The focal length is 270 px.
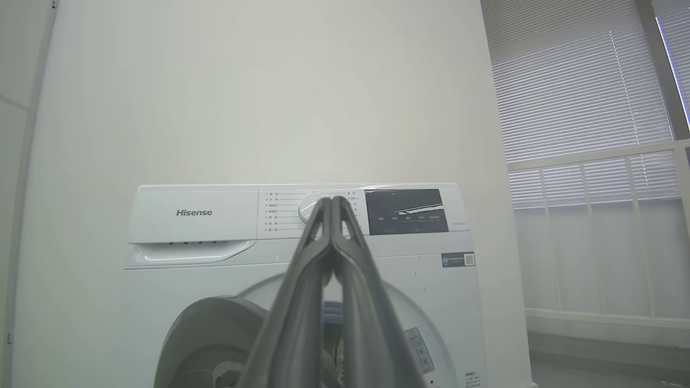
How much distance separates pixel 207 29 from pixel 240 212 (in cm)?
93.2

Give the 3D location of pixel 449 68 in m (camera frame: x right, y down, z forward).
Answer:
(0.514, -0.569, 1.264)

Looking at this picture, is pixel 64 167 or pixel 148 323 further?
pixel 64 167

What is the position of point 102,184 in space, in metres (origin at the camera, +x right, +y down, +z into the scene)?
(-0.813, -0.008, 0.868)

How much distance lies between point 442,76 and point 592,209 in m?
1.133

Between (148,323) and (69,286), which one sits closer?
(148,323)

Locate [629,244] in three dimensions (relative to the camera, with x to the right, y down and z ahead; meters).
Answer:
(1.604, 0.324, 1.387)

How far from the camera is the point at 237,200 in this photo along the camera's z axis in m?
0.447

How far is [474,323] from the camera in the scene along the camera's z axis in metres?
0.472

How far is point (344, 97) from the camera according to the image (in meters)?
1.097

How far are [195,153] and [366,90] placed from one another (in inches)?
28.26

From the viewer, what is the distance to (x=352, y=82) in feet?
3.660

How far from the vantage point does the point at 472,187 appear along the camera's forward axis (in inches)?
46.55

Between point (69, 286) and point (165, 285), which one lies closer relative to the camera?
point (165, 285)

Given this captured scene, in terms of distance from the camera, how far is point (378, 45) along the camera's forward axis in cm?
117.6

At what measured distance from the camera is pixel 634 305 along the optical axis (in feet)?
4.514

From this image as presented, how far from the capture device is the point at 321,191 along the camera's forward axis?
0.479 metres

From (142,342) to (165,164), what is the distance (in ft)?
2.295

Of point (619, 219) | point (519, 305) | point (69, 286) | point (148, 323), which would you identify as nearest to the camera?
point (148, 323)

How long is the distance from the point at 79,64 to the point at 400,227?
122.9 cm

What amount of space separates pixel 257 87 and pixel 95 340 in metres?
1.032

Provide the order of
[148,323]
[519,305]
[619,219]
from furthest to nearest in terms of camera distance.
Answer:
[619,219]
[519,305]
[148,323]

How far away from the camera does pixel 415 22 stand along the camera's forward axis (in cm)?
124.8
